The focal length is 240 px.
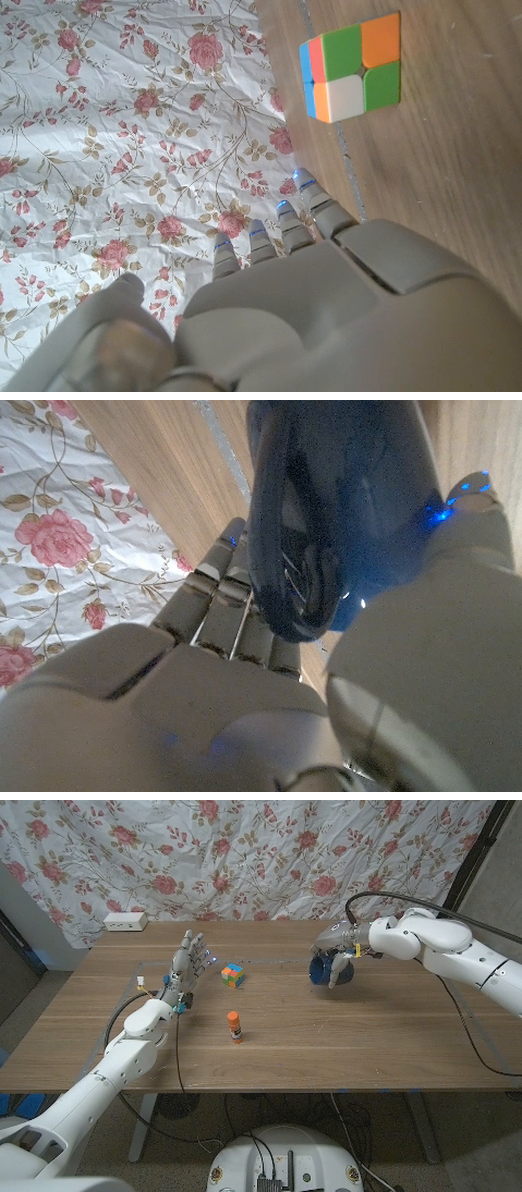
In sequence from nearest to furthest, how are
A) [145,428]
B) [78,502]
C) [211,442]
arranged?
[211,442] < [145,428] < [78,502]

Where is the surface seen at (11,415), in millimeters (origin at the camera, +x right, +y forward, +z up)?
(-308, 316, 206)

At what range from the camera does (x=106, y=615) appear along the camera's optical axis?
40.3 centimetres

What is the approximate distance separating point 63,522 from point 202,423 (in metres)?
0.254

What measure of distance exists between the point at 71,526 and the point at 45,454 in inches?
3.43

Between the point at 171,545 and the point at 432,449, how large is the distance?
427 millimetres

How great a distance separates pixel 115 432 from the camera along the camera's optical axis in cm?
34.2

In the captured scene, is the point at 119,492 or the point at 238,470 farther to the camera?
the point at 119,492

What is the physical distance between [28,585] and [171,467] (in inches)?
9.54

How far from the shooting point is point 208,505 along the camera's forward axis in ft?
1.120

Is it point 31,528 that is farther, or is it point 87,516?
point 87,516

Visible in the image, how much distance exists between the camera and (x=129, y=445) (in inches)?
13.51

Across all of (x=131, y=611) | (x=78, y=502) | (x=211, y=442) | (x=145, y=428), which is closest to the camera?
(x=211, y=442)

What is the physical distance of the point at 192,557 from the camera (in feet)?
1.564

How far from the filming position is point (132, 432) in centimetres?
32.4

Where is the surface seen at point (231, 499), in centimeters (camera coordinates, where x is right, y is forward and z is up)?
(-3.7, 31.0, 11.2)

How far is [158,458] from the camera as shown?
0.330 meters

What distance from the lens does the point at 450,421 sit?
154 mm

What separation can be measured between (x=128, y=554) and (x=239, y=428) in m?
0.291

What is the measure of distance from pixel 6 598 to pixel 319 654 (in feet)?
1.584

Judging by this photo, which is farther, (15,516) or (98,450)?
(98,450)

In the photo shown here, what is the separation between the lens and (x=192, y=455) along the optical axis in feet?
0.968

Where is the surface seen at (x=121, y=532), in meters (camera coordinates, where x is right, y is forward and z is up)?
(-0.232, 0.414, 0.097)
